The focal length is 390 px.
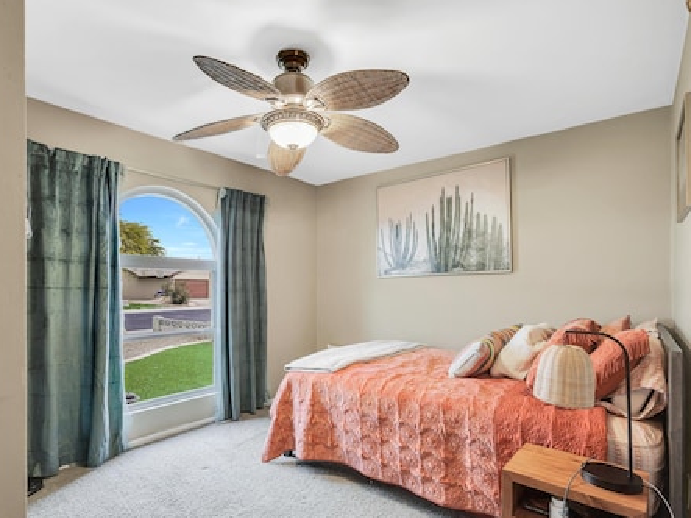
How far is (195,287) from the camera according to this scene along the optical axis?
3.59m

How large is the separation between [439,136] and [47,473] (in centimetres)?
375

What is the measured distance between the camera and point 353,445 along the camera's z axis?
2358mm

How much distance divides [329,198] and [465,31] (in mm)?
2679

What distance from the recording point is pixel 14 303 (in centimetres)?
83

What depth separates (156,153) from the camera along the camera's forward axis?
3122mm

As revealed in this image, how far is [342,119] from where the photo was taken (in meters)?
2.16

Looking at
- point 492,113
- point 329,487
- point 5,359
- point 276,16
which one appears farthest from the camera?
point 492,113

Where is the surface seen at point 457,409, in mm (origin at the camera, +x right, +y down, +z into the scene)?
(564, 789, 2026)

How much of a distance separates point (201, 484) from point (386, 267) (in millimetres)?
2615

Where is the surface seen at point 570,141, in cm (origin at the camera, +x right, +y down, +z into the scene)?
(170, -89, 329)

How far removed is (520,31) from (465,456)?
6.88ft

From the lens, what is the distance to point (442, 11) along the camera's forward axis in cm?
187

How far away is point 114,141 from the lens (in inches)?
112

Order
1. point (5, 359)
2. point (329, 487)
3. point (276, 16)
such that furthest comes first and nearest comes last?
point (329, 487), point (276, 16), point (5, 359)

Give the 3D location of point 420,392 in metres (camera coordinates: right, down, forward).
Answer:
(0.41, 0.76, 2.20)

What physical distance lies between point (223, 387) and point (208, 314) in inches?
29.0

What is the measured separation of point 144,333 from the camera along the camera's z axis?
2.99 meters

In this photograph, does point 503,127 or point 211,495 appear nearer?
point 211,495

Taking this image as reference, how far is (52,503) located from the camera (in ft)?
6.44

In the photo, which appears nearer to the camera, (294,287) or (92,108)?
(92,108)

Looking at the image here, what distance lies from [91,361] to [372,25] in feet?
8.93

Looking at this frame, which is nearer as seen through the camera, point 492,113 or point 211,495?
point 211,495
